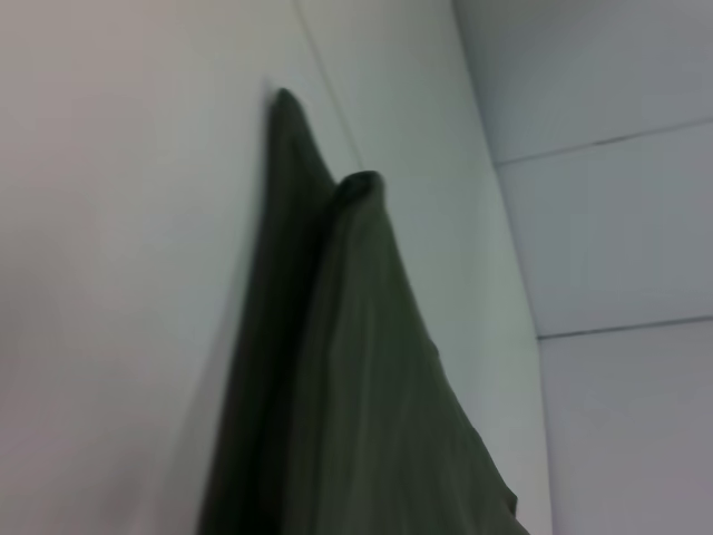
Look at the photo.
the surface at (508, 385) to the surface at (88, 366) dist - 72.7 cm
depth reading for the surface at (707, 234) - 108.9 cm
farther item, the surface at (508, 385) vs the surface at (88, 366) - The surface at (508, 385)
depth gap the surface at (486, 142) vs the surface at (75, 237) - 83.0 cm
